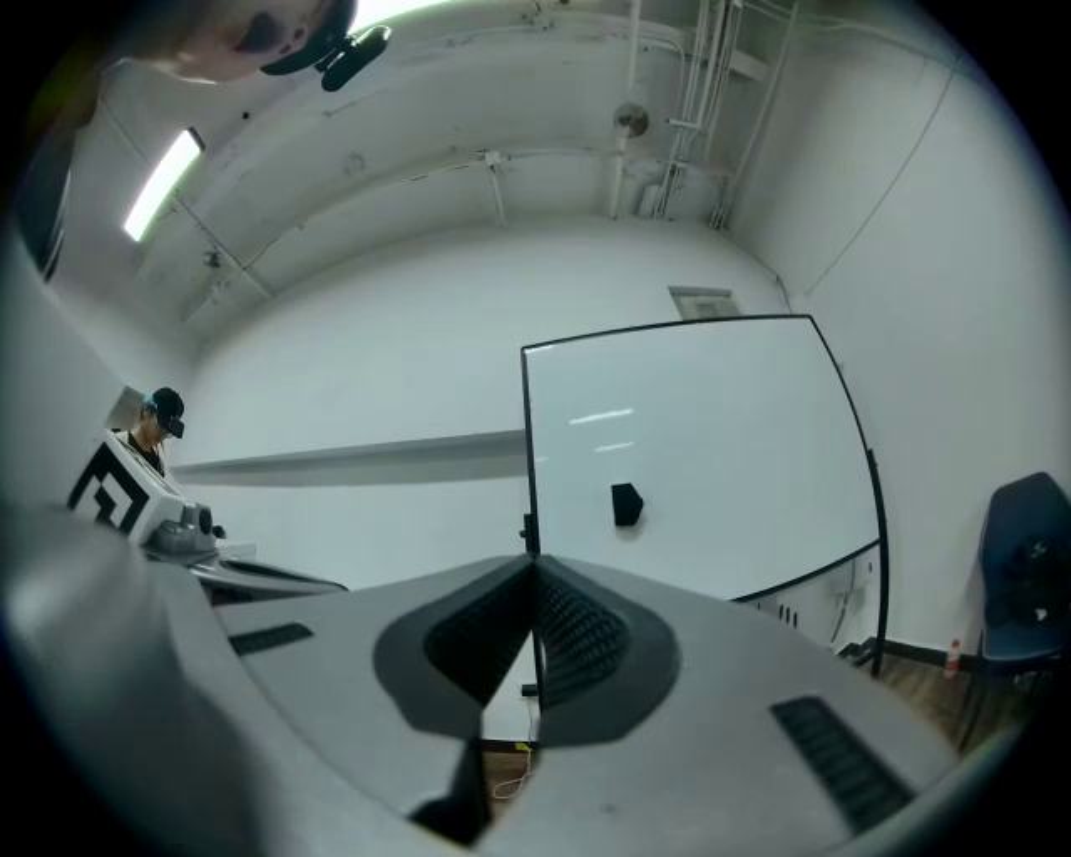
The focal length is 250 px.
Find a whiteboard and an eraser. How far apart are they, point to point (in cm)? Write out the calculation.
Whiteboard: at (737, 437), depth ≈ 63.5 cm
Eraser: at (628, 504), depth ≈ 62.6 cm
Offset in the image plane ≈ 39.4 cm
Depth offset = 63.5 - 62.6 = 0.9 cm
Total distance = √(offset in the image plane² + depth offset²) = √(39.4² + 0.9²) = 39.4 cm
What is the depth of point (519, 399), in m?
1.009
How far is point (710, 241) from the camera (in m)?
1.429
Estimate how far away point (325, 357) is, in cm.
118.4
